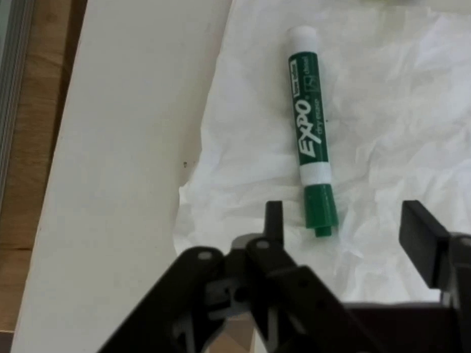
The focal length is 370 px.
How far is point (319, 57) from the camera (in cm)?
21.7
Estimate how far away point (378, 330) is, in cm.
8.6
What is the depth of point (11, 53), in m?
0.463
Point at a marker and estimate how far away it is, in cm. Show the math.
Position in the image: (310, 111)
Endpoints: (298, 27), (323, 237)
Size in pixels = sqrt((323 - 298)^2 + (237 - 27)^2) = 211 px
Physical size: about 11.8 cm
Distance from the camera = focal length * physical size / size in pixels = 370 * 11.8 / 211 = 20.7 cm
